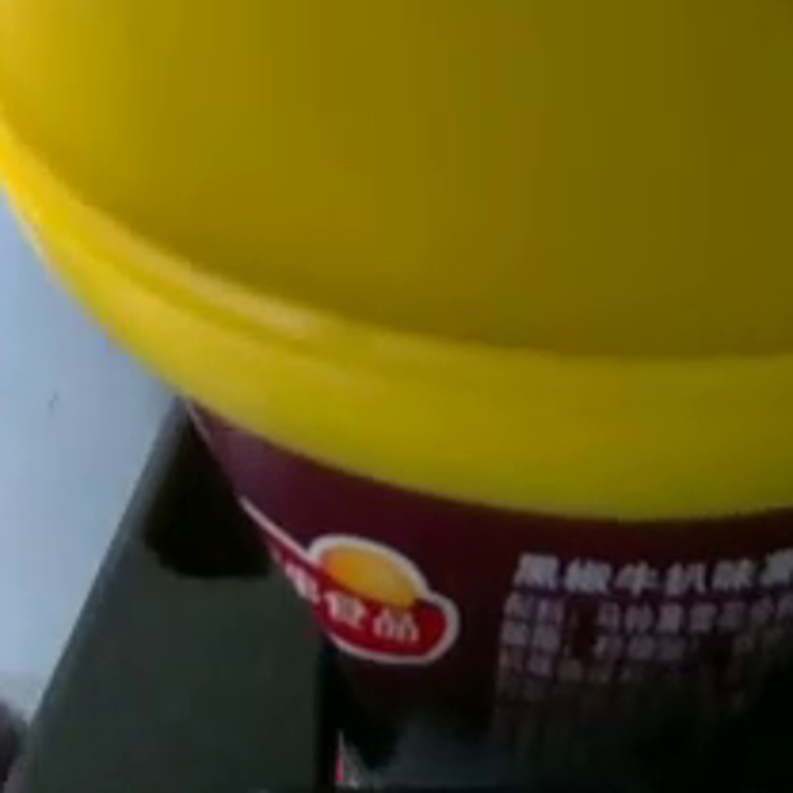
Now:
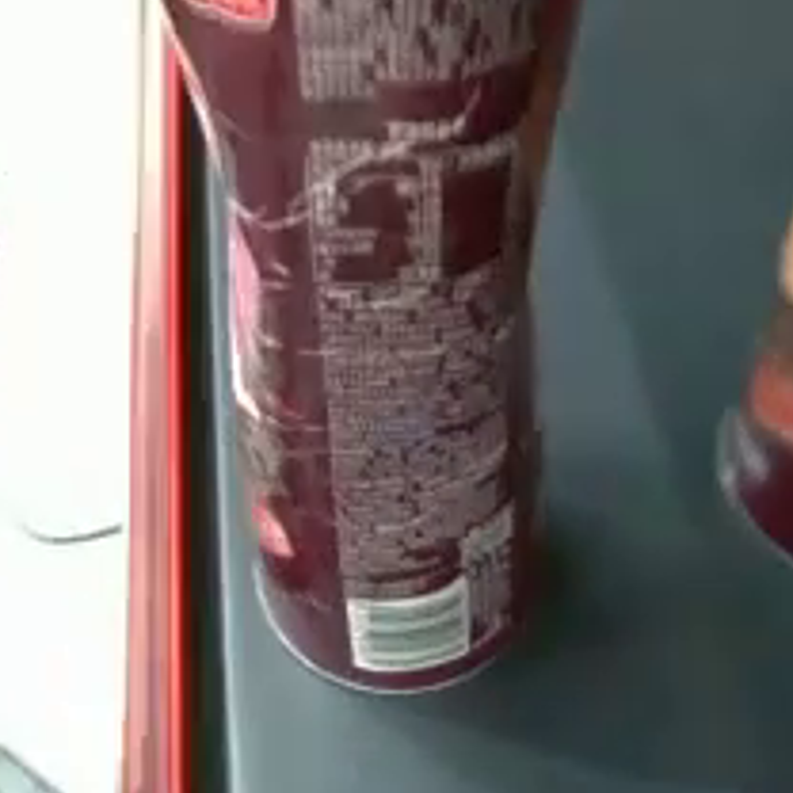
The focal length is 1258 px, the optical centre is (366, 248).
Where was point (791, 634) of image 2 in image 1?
out of view
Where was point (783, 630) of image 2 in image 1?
out of view
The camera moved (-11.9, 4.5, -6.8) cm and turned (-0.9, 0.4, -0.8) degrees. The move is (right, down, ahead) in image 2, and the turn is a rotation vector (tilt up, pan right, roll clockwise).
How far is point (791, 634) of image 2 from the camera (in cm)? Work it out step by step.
Match in image 1: out of view, so can't triangulate
Depth by eye ~ 26.8 cm
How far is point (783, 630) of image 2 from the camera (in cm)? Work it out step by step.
Match in image 1: out of view, so can't triangulate
Depth by eye ~ 26.9 cm
